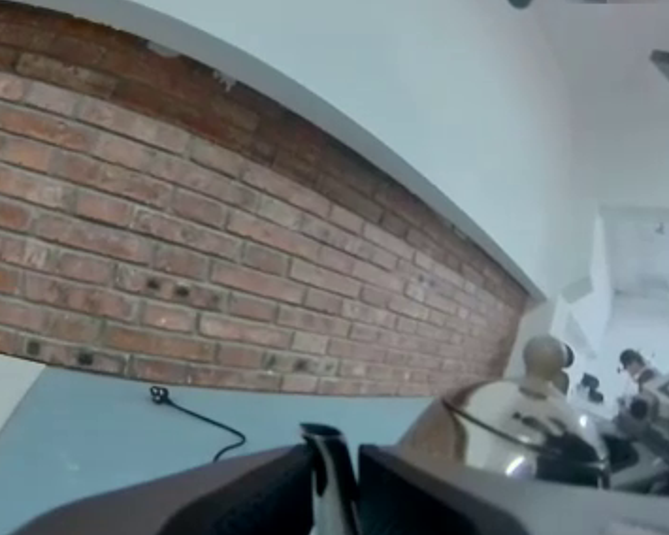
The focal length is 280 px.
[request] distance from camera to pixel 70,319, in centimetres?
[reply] 40
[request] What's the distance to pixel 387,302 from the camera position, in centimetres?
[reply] 86
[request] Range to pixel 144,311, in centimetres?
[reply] 49
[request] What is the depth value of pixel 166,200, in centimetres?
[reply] 50
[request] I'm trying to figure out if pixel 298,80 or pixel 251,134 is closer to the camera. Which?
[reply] pixel 298,80
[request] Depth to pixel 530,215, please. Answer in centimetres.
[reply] 118
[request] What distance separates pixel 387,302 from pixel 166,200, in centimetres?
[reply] 65
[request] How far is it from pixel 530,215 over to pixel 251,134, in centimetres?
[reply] 121
